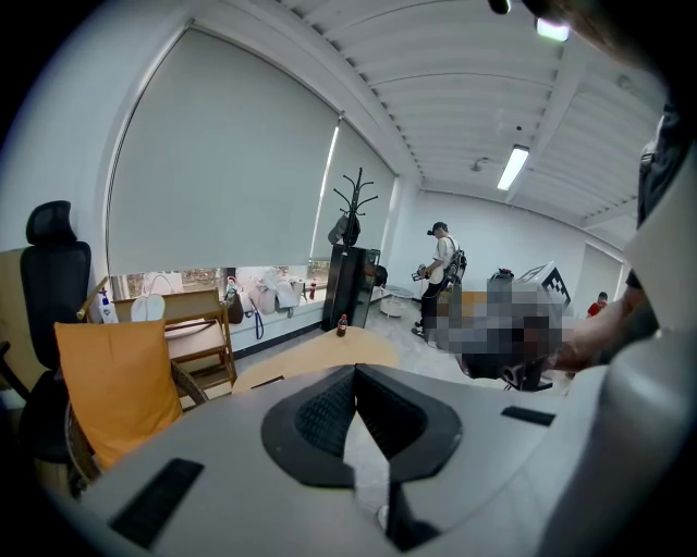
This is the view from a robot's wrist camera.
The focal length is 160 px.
Prompt: How far does the spot at <253, 208> lie from the point of view of this shot? A rough figure will do.
Response: about 1.1 m

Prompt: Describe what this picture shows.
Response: A fisheye view of a white-walled room shows a black gripper-like part in front, a light wooden table with a bottle on it, chairs including one with an orange cushion or cover, large window blinds, a black coat rack and people in the background.

Prompt: What depth does the camera see the person at <441, 272> at? A rough figure will do.
Response: about 1.9 m

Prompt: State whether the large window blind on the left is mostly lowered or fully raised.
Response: The blind is mostly lowered, with a gap at the bottom.

Prompt: Is the spot at <280, 356> out past 1.3 m from the camera? Return a boolean.
Response: false

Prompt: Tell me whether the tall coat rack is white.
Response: No, the coat rack is black.

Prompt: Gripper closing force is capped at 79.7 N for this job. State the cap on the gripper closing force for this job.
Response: 79.7 N

